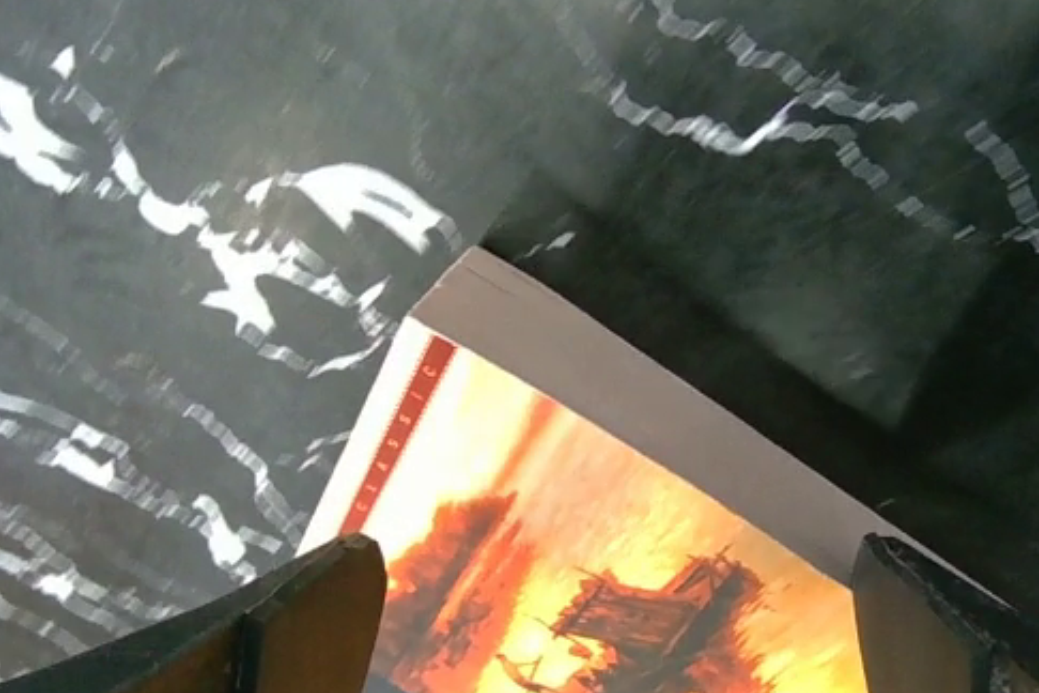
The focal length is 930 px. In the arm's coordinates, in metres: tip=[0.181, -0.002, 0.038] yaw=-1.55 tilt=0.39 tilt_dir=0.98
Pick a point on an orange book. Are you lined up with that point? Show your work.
Orange book: pixel (616, 625)
Going straight down, the gripper lands at: (626, 529)
Error right in the image ≈ -0.001 m
Error up in the image ≈ -0.024 m
Image right, in the arm's axes = (cos(yaw), sin(yaw)) = (cos(-1.55), sin(-1.55)) = (0.021, -1.000)
Image up, in the arm's axes = (-sin(yaw), cos(yaw)) = (1.000, 0.021)
Move = error right * image right + error up * image up = -0.001 * (0.021, -1.000) + (-0.024) * (1.000, 0.021) = (-0.024, 0.000) m
New position = tip + move = (0.181, -0.002) + (-0.024, 0.000) = (0.157, -0.002) m
Length of the move = sqrt((-0.024)^2 + 0.000^2) = 0.024 m
Lined up (within 0.02 m)? 0.024 >= 0.02, so no
